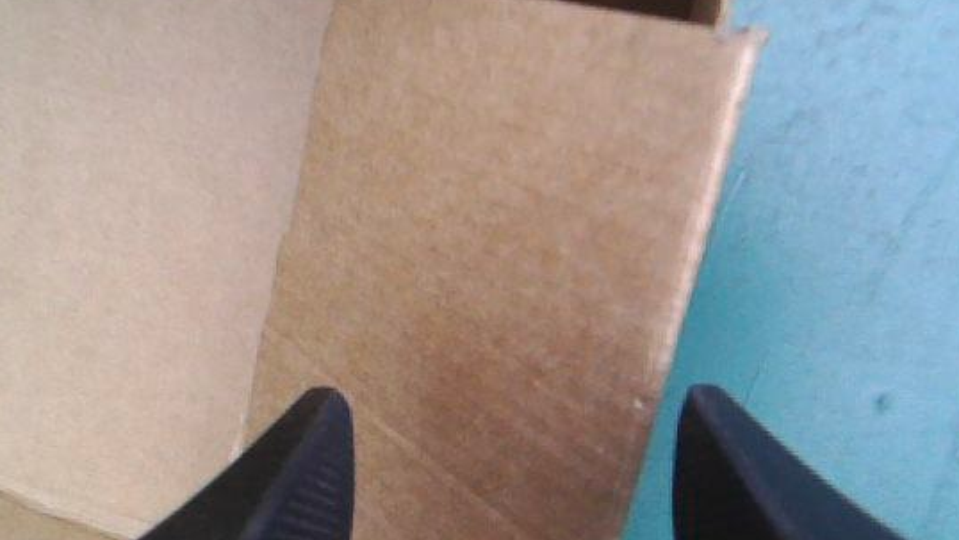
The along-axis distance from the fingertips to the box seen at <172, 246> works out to 13.9 centimetres.
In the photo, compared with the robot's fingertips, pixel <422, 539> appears lower.
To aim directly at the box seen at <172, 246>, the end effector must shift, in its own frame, down.
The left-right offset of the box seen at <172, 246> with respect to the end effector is 9.8 centimetres left.
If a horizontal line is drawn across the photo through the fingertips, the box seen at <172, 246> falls above it.
